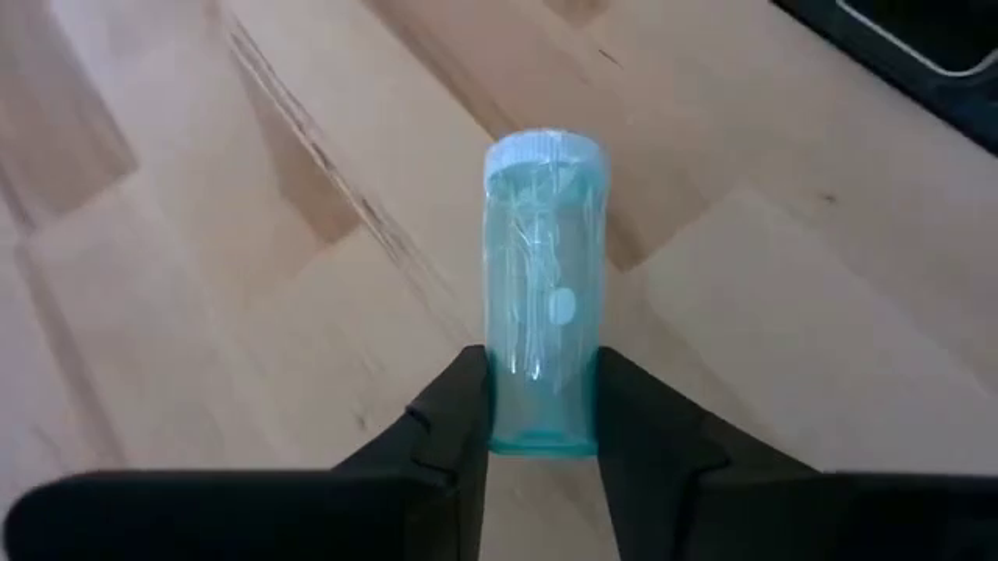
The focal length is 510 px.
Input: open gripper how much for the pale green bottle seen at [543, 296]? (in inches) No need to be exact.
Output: 1
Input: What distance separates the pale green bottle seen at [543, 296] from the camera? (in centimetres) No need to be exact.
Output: 10
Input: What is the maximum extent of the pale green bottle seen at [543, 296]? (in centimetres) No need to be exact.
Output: 7
